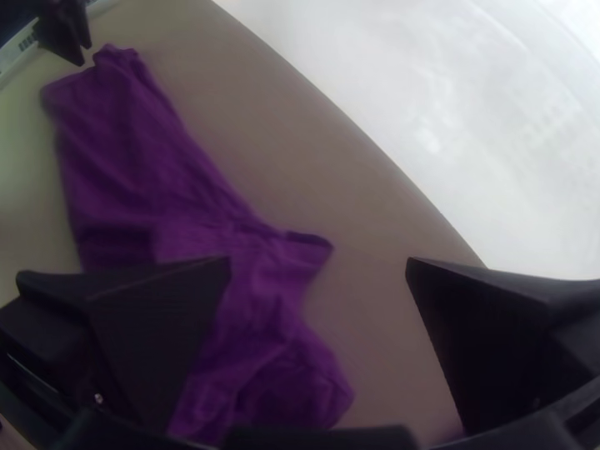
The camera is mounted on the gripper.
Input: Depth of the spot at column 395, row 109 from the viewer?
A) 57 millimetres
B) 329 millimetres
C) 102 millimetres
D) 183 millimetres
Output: B) 329 millimetres
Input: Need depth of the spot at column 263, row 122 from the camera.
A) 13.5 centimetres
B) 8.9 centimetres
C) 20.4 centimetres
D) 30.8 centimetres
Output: D) 30.8 centimetres
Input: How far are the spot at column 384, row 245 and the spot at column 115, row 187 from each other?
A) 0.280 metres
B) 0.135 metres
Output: A) 0.280 metres
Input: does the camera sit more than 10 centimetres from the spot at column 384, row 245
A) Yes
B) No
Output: A) Yes
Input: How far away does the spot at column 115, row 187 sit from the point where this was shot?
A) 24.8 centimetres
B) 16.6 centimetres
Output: A) 24.8 centimetres
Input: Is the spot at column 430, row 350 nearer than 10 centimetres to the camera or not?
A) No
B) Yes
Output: A) No
